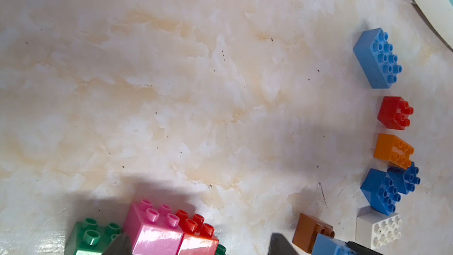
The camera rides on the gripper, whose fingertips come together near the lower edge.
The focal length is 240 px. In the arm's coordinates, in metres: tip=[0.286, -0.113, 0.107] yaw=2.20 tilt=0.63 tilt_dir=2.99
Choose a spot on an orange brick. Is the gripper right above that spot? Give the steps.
Orange brick: pixel (393, 150)
Where the gripper would land: (137, 181)
Error right in the picture ≈ 0.320 m
Error up in the picture ≈ -0.002 m
Picture right, in the arm's axes = (cos(yaw), sin(yaw)) = (cos(2.20), sin(2.20)) = (-0.589, 0.808)
Picture up, in the arm's axes = (-sin(yaw), cos(yaw)) = (-0.808, -0.589)
Move = error right · picture right + error up · picture up = 0.320 · (-0.589, 0.808) + (-0.002) · (-0.808, -0.589) = (-0.187, 0.260) m
Goal = tip + move = (0.286, -0.113) + (-0.187, 0.260) = (0.099, 0.147) m
Distance to move = √((-0.187)² + 0.260²) = 0.320 m
Lined up (within 0.02 m)? 0.320 ≥ 0.02, so no
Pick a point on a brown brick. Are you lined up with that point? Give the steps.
Brown brick: pixel (311, 231)
Where the gripper would land: (137, 181)
Error right in the picture ≈ 0.175 m
Error up in the picture ≈ -0.071 m
Picture right, in the arm's axes = (cos(yaw), sin(yaw)) = (cos(2.20), sin(2.20)) = (-0.589, 0.808)
Picture up, in the arm's axes = (-sin(yaw), cos(yaw)) = (-0.808, -0.589)
Move = error right · picture right + error up · picture up = 0.175 · (-0.589, 0.808) + (-0.071) · (-0.808, -0.589) = (-0.046, 0.183) m
Goal = tip + move = (0.286, -0.113) + (-0.046, 0.183) = (0.240, 0.070) m
Distance to move = √((-0.046)² + 0.183²) = 0.189 m
Lined up (within 0.02 m)? 0.189 ≥ 0.02, so no
